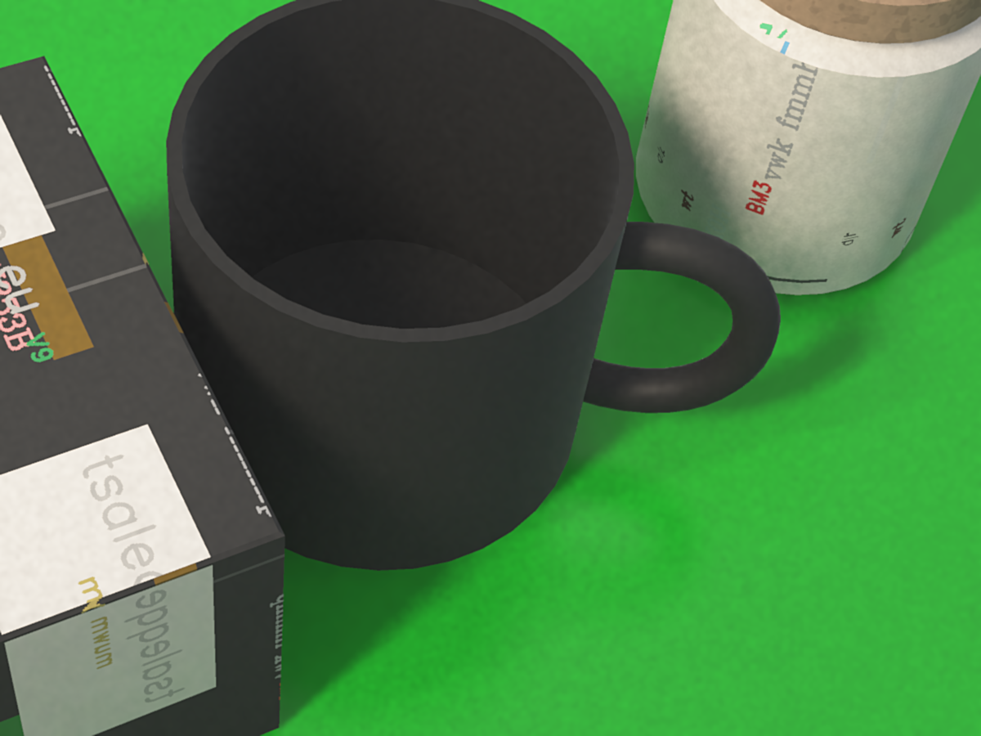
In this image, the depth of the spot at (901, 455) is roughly 18.3 inches.
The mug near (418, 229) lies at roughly 18.8 inches from the camera.
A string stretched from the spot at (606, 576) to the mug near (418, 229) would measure 3.8 inches.
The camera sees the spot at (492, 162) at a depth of 17.7 inches.
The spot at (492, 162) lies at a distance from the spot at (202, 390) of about 4.5 inches.
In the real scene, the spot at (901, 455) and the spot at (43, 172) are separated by 8.1 inches, point to point.
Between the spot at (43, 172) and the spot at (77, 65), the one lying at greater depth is the spot at (77, 65).
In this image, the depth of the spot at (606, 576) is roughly 17.3 inches.
